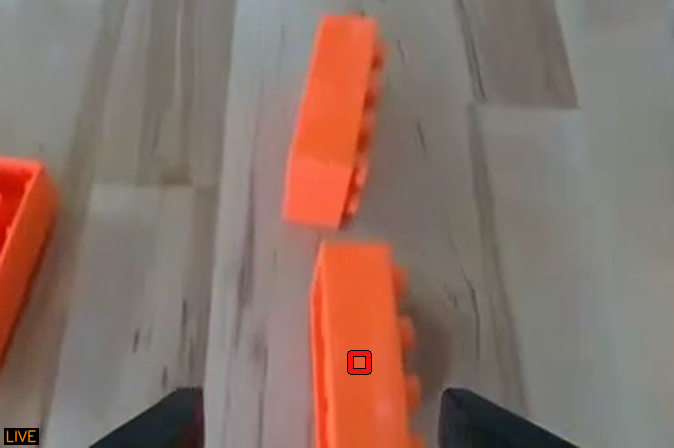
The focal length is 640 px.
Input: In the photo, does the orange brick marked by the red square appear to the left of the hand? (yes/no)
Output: No
